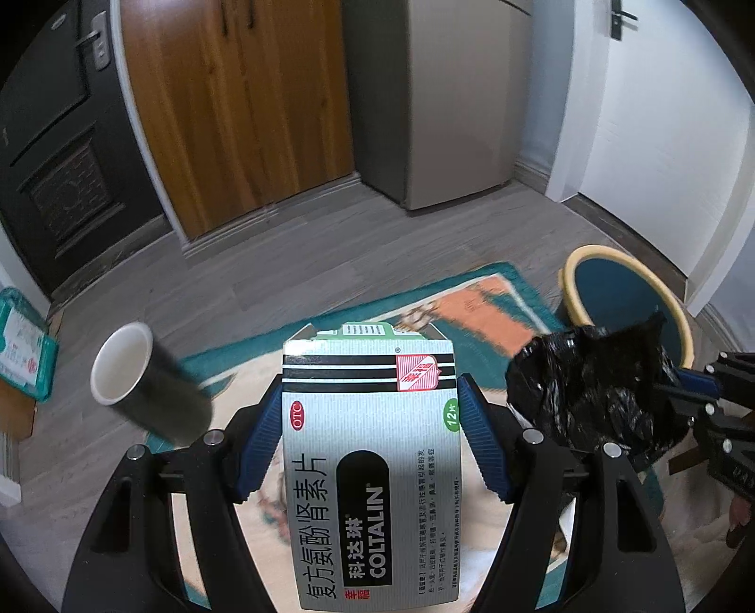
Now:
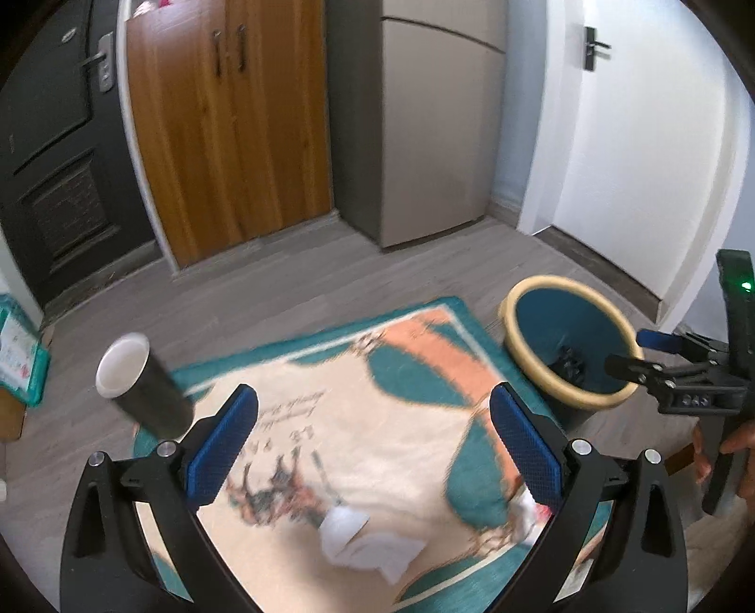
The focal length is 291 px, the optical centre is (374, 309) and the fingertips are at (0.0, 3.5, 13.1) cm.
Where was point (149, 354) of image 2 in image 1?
[154, 347]
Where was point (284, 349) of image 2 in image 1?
[321, 326]
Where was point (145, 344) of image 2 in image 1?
[147, 336]
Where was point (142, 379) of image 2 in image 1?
[145, 378]
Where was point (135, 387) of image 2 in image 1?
[137, 388]
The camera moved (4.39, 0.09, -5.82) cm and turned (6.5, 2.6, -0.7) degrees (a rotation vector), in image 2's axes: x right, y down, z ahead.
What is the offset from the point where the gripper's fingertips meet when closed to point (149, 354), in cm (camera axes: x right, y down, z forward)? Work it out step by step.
Match in image 1: (154, 347)
Lens distortion: too large to triangulate
Estimated depth ~ 23.0 cm
Right of the camera ~ -23.0 cm
Down from the camera ~ 4.7 cm
Offset = (right, down, depth) - fingertips = (-23.0, 4.7, 23.0) - (0.0, 3.5, 13.1) = (-23.0, 1.2, 9.9) cm
If I closed now, would that point be between the fingertips? no
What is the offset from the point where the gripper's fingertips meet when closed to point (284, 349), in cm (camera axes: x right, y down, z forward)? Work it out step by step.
Match in image 1: (321, 326)
Lens distortion: too large to triangulate
Estimated depth ~ 36.8 cm
Right of the camera ~ -11.8 cm
Down from the camera ~ 5.3 cm
Offset = (right, down, depth) - fingertips = (-11.8, 5.3, 36.8) - (0.0, 3.5, 13.1) = (-11.8, 1.8, 23.7) cm
If I closed now, would that point be between the fingertips? no
